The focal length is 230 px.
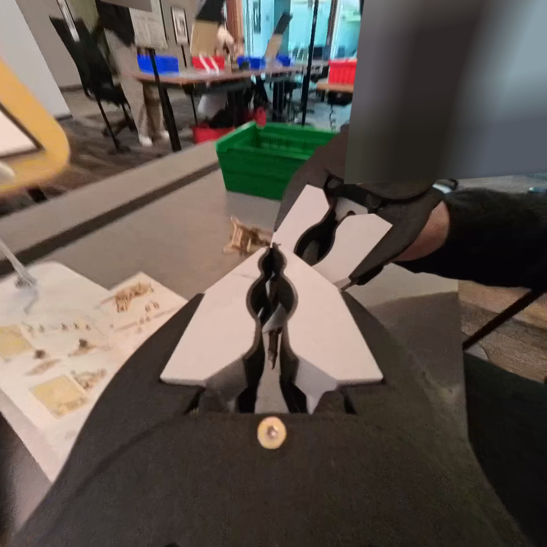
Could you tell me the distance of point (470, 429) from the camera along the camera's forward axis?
0.21 m

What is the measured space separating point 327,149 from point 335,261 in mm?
80

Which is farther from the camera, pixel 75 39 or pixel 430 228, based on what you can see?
pixel 75 39

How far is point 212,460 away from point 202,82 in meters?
2.71

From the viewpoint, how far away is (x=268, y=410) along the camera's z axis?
21.4 centimetres

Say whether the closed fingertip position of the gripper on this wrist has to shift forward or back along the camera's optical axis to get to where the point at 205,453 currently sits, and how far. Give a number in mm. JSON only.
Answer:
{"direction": "back", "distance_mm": 106}

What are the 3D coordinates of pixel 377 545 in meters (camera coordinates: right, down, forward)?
(0.016, 0.043, 0.036)

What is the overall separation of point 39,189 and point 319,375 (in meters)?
2.22

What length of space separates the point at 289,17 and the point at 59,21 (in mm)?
2321

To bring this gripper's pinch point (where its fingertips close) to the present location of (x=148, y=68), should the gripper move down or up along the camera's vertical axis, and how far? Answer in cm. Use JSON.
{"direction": "up", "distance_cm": 180.7}

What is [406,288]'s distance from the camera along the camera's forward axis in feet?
1.08

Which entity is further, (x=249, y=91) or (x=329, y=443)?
(x=249, y=91)

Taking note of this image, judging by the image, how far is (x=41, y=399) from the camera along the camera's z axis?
168mm

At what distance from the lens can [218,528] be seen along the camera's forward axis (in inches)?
1.48

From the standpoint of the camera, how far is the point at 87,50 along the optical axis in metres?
2.28

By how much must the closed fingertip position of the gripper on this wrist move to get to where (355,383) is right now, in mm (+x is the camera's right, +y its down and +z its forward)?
(22, 46, -89)

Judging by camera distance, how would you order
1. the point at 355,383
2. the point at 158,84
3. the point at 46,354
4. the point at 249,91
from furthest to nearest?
the point at 249,91, the point at 158,84, the point at 46,354, the point at 355,383

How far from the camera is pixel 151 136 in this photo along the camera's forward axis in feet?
9.44

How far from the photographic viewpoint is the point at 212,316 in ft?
0.28

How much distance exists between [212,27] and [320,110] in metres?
2.88

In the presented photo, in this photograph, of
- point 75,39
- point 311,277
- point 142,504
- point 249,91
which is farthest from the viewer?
point 249,91

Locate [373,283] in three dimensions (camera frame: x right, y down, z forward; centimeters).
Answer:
(14.6, 1.4, 33.5)

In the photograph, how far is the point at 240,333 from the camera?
7.7 centimetres

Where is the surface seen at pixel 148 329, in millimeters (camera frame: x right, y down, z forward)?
(-145, 65, 267)

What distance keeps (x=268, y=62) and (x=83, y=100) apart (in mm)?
3531

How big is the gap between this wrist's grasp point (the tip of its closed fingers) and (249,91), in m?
3.77

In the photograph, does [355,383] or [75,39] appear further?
[75,39]
